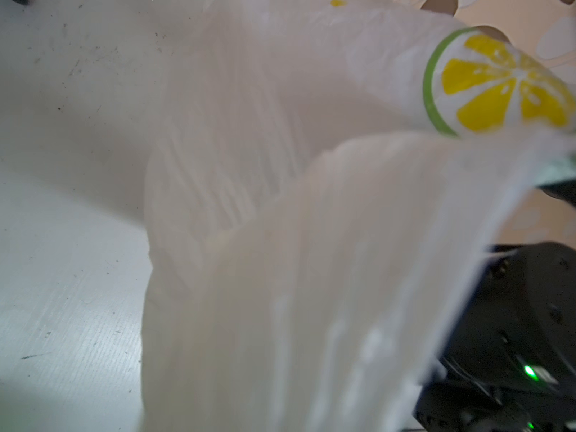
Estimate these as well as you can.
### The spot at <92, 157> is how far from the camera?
Roughly 192 millimeters

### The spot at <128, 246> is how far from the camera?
Roughly 209 millimeters

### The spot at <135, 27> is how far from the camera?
Roughly 212 millimeters

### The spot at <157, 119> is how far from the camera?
Roughly 223 millimeters

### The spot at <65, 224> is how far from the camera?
Roughly 182 millimeters

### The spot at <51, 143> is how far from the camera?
Roughly 177 millimeters

